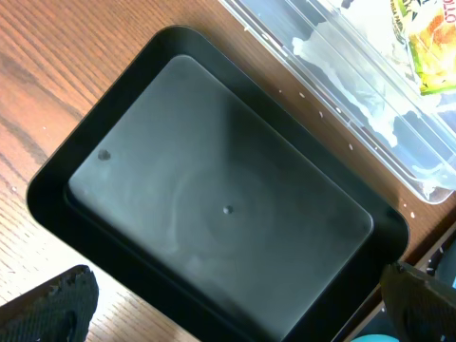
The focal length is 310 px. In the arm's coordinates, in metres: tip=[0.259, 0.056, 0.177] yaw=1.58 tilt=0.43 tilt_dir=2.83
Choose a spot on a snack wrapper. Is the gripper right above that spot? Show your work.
Snack wrapper: at (436, 24)
Going straight down, the gripper lands at: (206, 198)
Error right in the picture ≈ 0.176 m
Error up in the picture ≈ 0.143 m
Picture right, in the arm's axes = (cos(yaw), sin(yaw)) = (cos(1.58), sin(1.58)) = (-0.009, 1.000)
Picture up, in the arm's axes = (-sin(yaw), cos(yaw)) = (-1.000, -0.009)
Move = error right × picture right + error up × picture up = 0.176 × (-0.009, 1.000) + 0.143 × (-1.000, -0.009) = (-0.145, 0.175) m
New position = tip + move = (0.259, 0.056) + (-0.145, 0.175) = (0.114, 0.231) m
Distance to move = √((-0.145)² + 0.175²) = 0.227 m
Lined up (within 0.02 m)? 0.227 ≥ 0.02, so no
